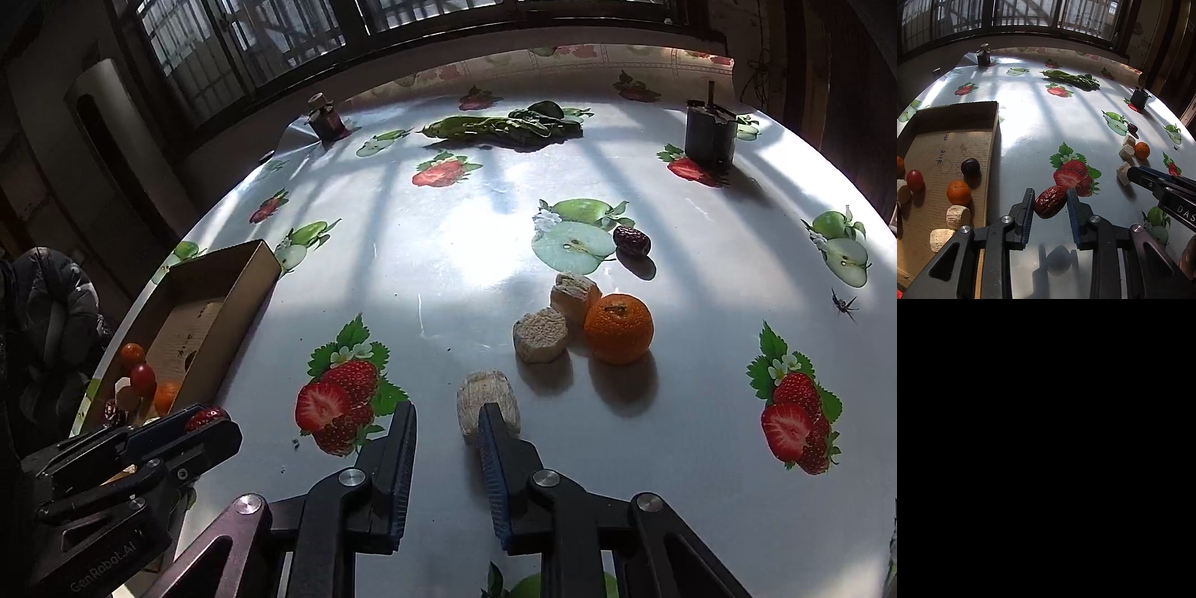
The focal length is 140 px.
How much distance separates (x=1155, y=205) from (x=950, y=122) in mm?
407

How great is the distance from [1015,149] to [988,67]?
17.76 inches

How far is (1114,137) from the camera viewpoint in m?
0.266

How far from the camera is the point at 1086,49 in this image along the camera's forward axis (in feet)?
3.251

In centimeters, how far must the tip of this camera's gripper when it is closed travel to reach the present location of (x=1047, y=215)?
3.0

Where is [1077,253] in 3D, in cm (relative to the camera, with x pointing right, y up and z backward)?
(3.4, -11.8, -12.6)

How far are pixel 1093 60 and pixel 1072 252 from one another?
2.276 feet

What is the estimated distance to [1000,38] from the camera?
2.846 ft

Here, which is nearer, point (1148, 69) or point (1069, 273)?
point (1069, 273)

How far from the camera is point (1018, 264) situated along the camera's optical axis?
112mm

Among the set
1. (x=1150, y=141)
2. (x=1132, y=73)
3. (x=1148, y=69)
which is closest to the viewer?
(x=1150, y=141)

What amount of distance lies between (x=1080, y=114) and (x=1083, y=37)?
1202 millimetres

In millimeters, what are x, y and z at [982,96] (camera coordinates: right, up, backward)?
(-157, 129, -304)

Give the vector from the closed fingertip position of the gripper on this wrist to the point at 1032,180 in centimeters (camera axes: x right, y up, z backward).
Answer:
(-2.3, -0.1, -5.4)

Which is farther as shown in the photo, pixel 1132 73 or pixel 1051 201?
pixel 1132 73

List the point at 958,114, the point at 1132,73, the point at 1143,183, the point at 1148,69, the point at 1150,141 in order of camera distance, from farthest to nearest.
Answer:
the point at 1148,69, the point at 1132,73, the point at 1150,141, the point at 958,114, the point at 1143,183

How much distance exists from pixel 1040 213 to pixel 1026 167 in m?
0.100

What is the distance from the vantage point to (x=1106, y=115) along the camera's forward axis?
0.316m

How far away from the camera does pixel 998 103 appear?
0.739 ft

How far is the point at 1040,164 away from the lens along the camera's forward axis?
20.2 cm

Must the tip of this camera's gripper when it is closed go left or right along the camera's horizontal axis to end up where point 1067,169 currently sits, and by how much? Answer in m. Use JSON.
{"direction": "right", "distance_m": 0.026}

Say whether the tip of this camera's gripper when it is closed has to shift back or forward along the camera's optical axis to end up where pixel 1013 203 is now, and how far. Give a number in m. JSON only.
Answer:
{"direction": "forward", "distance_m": 0.030}

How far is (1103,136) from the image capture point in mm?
261

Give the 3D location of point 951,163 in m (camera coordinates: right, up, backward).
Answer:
(-0.142, -0.019, -0.177)

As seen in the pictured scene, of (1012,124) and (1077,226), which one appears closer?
(1077,226)

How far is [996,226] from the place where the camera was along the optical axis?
0.070 meters

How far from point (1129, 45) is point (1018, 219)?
5.171ft
